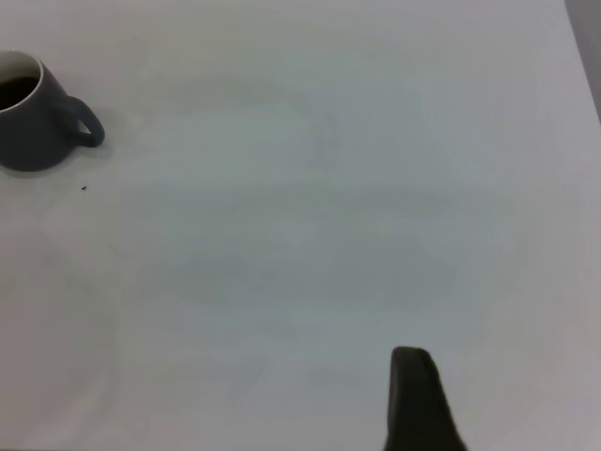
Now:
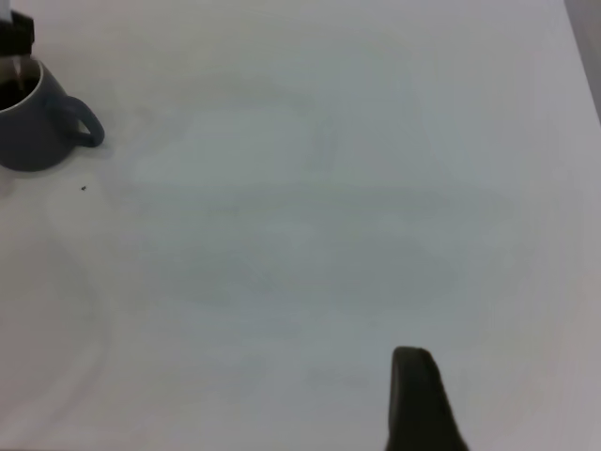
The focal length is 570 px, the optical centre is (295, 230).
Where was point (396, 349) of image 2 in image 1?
[395, 348]
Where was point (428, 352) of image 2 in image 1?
[427, 352]
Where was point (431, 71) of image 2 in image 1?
[431, 72]
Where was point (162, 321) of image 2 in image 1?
[163, 321]
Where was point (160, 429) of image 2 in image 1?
[160, 429]
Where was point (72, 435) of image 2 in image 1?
[73, 435]
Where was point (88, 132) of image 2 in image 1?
[89, 131]
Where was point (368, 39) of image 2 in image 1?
[368, 40]
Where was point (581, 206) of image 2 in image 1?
[580, 206]
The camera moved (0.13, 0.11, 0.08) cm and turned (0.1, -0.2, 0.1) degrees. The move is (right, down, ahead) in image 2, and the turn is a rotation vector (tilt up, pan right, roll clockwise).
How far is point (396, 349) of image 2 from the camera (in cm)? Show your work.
In image 1: (395, 348)
Lens distortion: small
Corrected for the turn = (395, 348) rotated by (-0.1, 0.2, -0.1) degrees = (397, 349)
Disparity in x = 397 - 396 = 1 px, too small to triangulate
Estimated depth ≈ 48.1 cm
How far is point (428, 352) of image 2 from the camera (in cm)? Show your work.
In image 1: (427, 352)
Lens distortion: small
Corrected for the turn = (427, 352) rotated by (-0.1, 0.2, -0.1) degrees = (429, 353)
Disparity in x = 429 - 428 = 1 px, too small to triangulate
Estimated depth ≈ 48.0 cm
